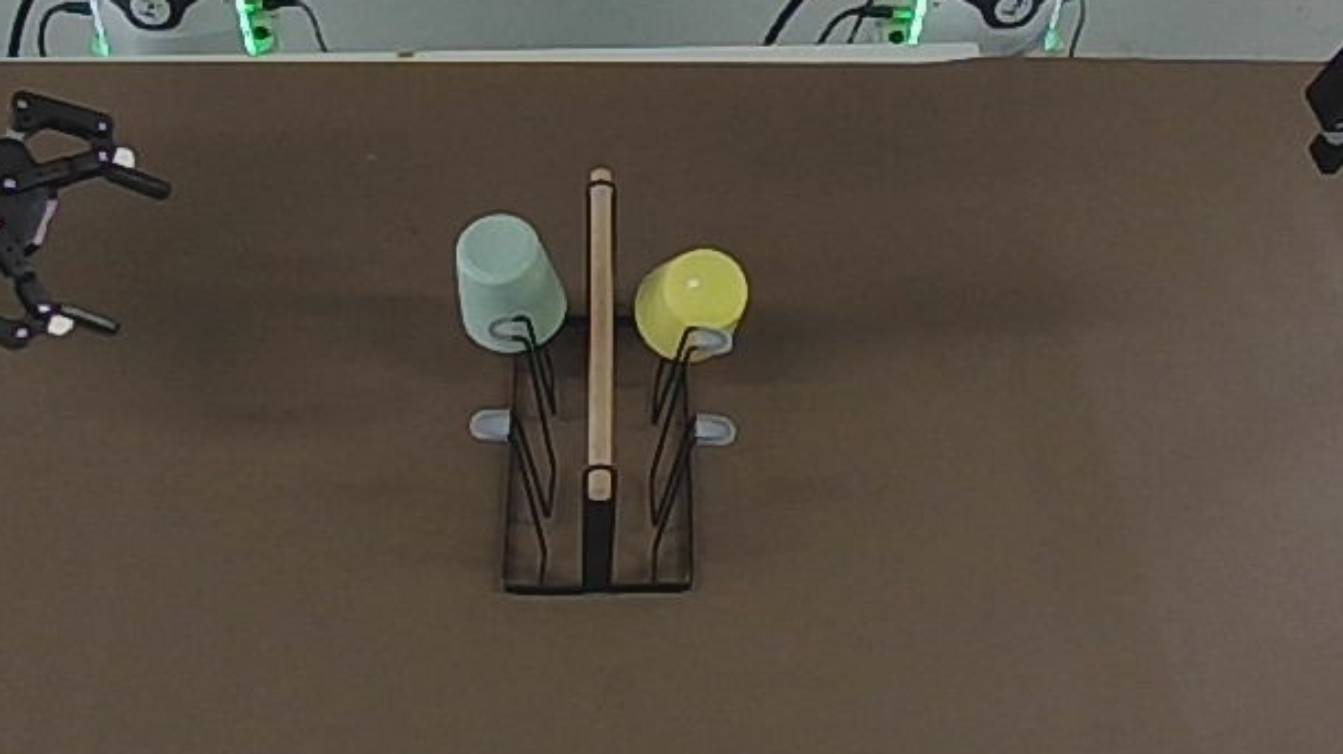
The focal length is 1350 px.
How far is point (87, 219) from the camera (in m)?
1.132
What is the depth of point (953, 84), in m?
1.240
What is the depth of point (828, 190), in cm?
116.8
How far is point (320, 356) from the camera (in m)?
1.054
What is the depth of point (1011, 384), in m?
1.050
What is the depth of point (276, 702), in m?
0.896
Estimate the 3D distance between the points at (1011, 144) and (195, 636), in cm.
78.9
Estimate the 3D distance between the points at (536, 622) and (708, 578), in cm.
12.5
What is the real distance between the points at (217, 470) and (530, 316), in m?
0.266
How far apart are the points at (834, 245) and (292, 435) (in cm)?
46.8
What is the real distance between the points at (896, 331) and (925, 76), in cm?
29.7
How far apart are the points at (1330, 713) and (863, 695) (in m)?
0.311
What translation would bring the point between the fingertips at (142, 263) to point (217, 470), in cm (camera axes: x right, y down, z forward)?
0.4, 14.6, 15.4
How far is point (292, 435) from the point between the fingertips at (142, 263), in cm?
21.9
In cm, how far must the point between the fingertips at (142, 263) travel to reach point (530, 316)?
25.7
